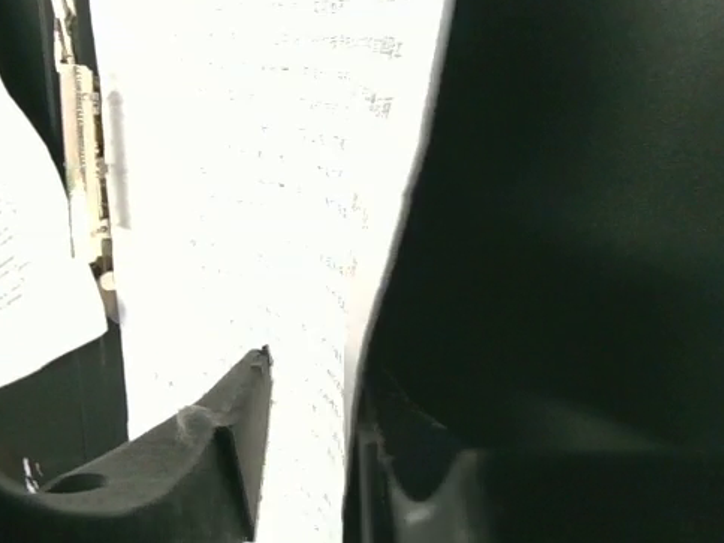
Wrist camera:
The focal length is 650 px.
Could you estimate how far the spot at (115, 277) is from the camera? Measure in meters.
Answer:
roughly 0.259 m
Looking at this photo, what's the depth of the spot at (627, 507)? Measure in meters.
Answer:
roughly 0.032 m
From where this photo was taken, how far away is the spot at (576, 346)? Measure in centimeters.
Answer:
roughly 17.0 cm
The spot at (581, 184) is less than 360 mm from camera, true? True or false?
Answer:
true
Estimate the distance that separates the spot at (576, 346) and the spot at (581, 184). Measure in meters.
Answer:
roughly 0.042 m
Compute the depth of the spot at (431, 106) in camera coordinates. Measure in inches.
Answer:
roughly 6.8 in
